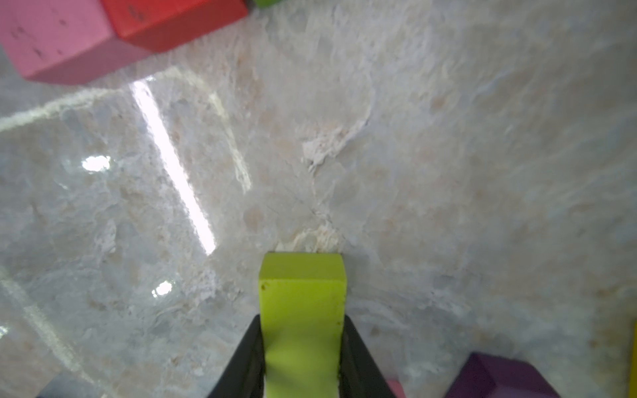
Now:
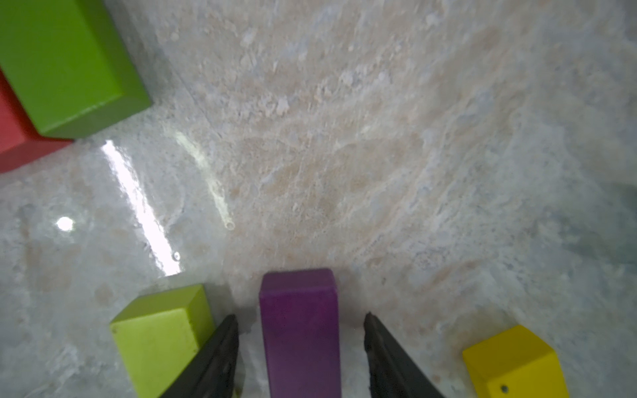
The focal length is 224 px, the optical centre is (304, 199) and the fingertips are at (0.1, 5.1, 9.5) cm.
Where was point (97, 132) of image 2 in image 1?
[279, 3]
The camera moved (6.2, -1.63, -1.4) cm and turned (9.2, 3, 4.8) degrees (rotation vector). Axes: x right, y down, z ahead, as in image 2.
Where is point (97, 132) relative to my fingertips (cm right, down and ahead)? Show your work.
Same point in image 1: (279, 3)
Lens distortion: small
With the camera's turn undone = (279, 3) rotated by (-9.2, -3, -4.8) degrees = (257, 61)
Shift in x = 257 − 97 = 160 px
Pixels from centre = 257 − 304 = -47 px
Depth = (focal length × move right − pixels from centre × move ahead) ÷ shift = (224 × 6.2 − (-47) × (-1.4)) ÷ 160 = (1388.8 − 65.8) ÷ 160 = 1323 ÷ 160 = 8.3 cm
Right of the camera ≈ -7.6 cm
Down from the camera ≈ -2.3 cm
Offset = (right, down, depth) − fingertips = (-7.6, -2.3, 8.3) − (0.1, 5.1, 9.5) = (-7.7, -7.4, -1.2) cm
Between the fingers? no
